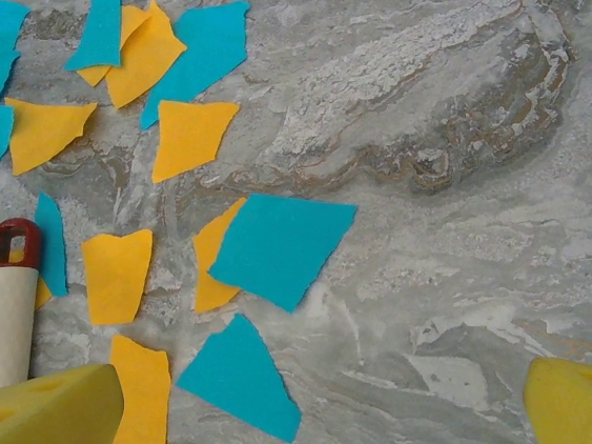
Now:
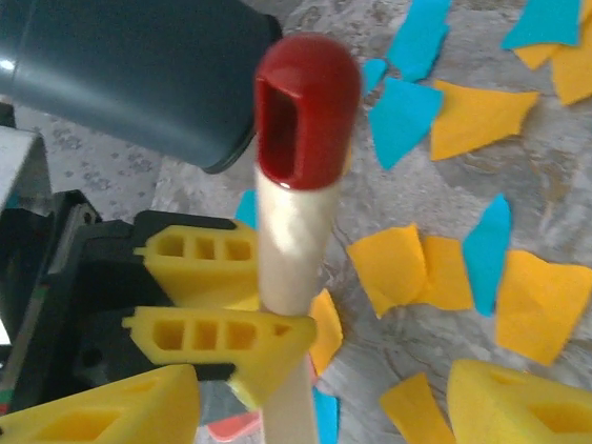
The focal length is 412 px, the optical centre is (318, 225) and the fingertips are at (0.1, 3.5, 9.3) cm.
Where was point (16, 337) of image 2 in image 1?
out of view
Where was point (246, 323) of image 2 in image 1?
out of view
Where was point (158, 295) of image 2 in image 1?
out of view
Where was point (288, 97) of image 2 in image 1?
out of view
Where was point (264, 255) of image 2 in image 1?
out of view
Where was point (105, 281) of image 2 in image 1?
out of view
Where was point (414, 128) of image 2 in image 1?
out of view
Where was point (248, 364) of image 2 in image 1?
out of view
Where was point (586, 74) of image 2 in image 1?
[129, 86]
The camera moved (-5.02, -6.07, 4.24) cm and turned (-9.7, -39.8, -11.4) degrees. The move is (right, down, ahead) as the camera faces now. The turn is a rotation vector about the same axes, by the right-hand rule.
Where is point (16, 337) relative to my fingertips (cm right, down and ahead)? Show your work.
Same point in image 1: out of view, so can't triangulate
Estimated depth ~ 12.4 cm
Right of the camera = (x - centre x) * depth / focal length = (16 - 318) * 12.4 / 412 = -9.1 cm
Down from the camera = (y - centre y) * depth / focal length = (337 - 225) * 12.4 / 412 = 3.4 cm
Offset = (right, down, depth) - fingertips = (-9.1, 3.4, 12.4) - (0.1, 3.5, 9.3) = (-9.2, -0.1, 3.1) cm
Between the fingers? no
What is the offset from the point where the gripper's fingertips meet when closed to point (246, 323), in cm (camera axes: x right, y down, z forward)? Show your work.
Same point in image 1: out of view, so can't triangulate
Estimated depth ~ 14.1 cm
Right of the camera = (x - centre x) * depth / focal length = (246 - 318) * 14.1 / 412 = -2.5 cm
Down from the camera = (y - centre y) * depth / focal length = (323 - 225) * 14.1 / 412 = 3.4 cm
Offset = (right, down, depth) - fingertips = (-2.5, 3.4, 14.1) - (0.1, 3.5, 9.3) = (-2.6, -0.1, 4.8) cm
Between the fingers? no
